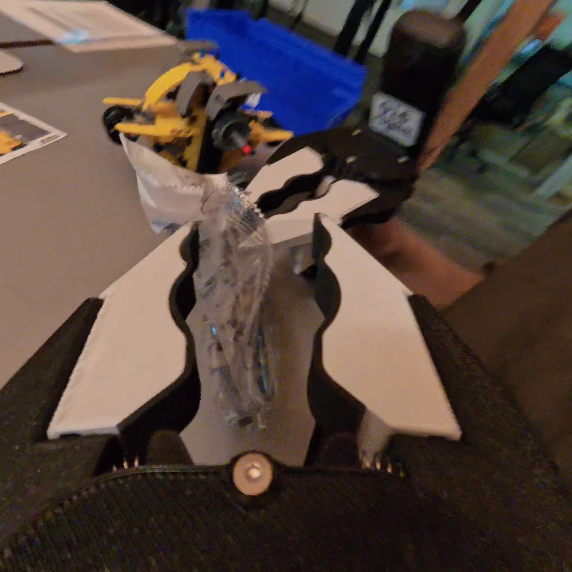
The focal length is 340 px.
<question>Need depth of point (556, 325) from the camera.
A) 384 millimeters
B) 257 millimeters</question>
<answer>B</answer>
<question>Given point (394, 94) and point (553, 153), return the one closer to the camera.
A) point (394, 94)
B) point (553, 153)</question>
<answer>A</answer>
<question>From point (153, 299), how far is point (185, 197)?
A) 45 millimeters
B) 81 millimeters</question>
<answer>B</answer>
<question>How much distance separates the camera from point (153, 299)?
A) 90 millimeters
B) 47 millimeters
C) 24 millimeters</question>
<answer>A</answer>
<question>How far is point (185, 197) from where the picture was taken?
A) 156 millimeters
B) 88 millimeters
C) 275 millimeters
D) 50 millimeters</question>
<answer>A</answer>
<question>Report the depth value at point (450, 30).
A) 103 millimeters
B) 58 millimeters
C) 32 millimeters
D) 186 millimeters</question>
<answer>D</answer>
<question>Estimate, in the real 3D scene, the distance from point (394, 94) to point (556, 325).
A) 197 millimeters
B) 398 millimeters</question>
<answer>A</answer>
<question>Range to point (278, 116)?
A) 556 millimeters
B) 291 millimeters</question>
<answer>A</answer>
